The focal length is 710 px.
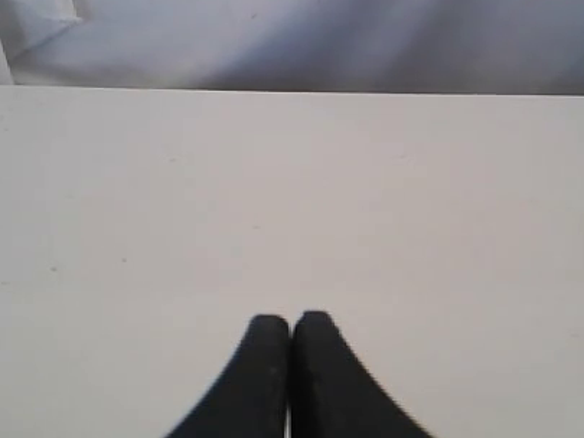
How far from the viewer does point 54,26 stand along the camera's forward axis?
0.815 m

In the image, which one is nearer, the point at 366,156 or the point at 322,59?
the point at 366,156

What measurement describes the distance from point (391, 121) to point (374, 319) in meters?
0.268

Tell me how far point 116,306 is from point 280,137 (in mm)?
242

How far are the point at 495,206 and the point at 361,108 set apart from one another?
0.622 ft

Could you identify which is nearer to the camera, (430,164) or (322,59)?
(430,164)

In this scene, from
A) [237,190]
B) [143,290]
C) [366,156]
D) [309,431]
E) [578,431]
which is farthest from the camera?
[366,156]

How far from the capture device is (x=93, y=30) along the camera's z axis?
0.827 m

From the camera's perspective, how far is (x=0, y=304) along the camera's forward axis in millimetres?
418

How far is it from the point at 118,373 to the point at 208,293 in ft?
0.254

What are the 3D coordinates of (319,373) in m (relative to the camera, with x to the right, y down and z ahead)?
(0.004, 0.020, 0.094)

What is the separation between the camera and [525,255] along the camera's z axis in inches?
18.22

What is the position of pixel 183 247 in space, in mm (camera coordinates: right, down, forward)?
(-71, 19, 467)

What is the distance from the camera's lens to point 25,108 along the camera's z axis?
0.651 meters

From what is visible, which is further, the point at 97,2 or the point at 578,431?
the point at 97,2

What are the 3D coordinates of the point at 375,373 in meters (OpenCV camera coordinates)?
(0.044, 0.081, 0.375)

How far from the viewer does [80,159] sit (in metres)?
0.569

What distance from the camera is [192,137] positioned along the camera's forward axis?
1.984 ft

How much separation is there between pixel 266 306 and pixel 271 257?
0.048 metres

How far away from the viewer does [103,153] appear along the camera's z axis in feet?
1.898

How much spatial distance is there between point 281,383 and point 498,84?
0.809 metres

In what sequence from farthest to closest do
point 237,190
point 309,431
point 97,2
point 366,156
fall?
1. point 97,2
2. point 366,156
3. point 237,190
4. point 309,431

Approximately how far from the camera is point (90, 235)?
47.9 centimetres
